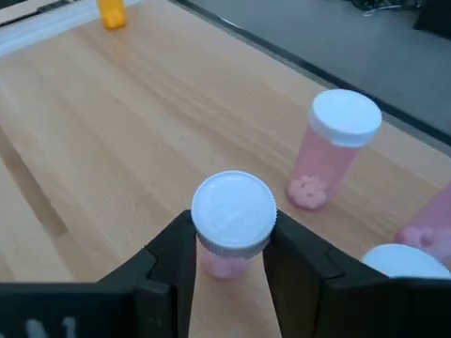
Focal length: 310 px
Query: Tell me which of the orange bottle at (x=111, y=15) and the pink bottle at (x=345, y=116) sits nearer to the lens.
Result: pink bottle
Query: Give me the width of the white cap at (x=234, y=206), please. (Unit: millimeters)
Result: 26
